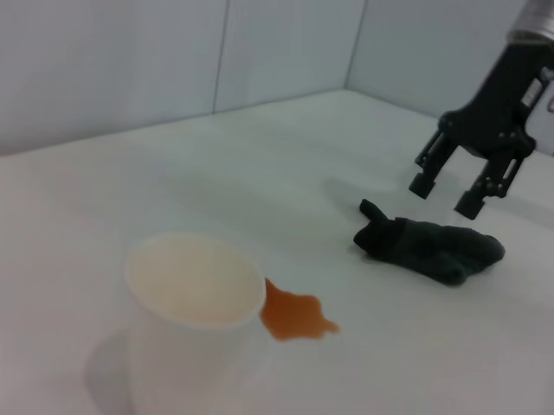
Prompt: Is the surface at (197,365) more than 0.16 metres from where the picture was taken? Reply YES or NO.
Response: YES

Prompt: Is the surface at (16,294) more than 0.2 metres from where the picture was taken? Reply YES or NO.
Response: YES

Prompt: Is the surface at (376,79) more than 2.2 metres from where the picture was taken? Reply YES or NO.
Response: NO

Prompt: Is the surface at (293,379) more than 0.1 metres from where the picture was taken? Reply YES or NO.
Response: YES

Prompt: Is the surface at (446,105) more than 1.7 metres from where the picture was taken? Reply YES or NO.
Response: NO

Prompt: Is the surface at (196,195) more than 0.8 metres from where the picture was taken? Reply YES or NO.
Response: NO

